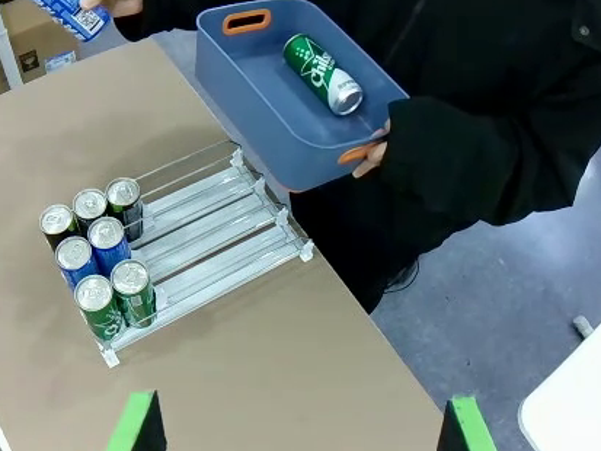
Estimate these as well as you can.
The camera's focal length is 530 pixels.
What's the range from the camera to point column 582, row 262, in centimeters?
210.8 centimeters.
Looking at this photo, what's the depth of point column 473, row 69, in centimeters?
65.4 centimeters.
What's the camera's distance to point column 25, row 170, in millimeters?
893 millimeters.
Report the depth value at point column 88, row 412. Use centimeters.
69.2 centimeters.
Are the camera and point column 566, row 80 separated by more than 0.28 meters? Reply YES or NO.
YES.
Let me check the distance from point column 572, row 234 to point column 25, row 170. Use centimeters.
218.4 centimeters.
